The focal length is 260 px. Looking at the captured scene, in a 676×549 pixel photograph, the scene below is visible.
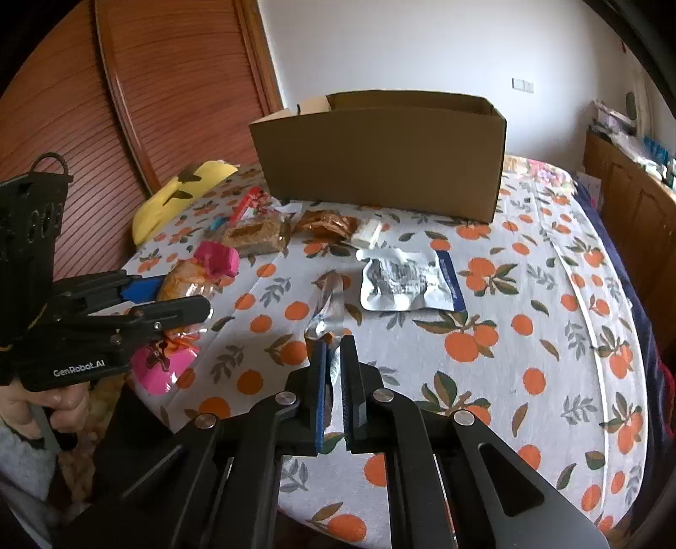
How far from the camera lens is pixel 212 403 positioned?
6.30 inches

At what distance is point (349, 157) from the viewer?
0.270 m

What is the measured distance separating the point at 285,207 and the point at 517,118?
201.1cm

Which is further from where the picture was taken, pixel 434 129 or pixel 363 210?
pixel 363 210

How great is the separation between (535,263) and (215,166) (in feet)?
2.501

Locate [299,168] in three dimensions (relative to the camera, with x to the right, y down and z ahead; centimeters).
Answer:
(-4.1, -14.2, 31.0)

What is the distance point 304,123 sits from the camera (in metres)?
0.256

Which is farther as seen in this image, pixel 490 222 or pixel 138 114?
pixel 138 114

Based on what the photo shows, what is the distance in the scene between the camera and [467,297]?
7.50 inches

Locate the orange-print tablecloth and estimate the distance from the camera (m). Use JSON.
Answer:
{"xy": [528, 338], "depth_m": 0.151}

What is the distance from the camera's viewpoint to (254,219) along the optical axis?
0.949 ft

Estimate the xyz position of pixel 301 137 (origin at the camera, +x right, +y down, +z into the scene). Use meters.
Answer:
(-0.035, -0.168, 0.272)

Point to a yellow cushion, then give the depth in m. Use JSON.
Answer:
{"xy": [182, 194], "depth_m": 0.629}

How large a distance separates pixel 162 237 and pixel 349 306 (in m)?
0.354

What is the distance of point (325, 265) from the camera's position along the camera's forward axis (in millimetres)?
246

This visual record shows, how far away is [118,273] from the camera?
163mm

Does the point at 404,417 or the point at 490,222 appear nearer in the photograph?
the point at 404,417

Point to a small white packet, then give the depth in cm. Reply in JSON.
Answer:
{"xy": [368, 232], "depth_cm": 24.8}

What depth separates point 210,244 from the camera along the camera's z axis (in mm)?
176

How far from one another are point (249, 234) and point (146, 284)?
0.442ft
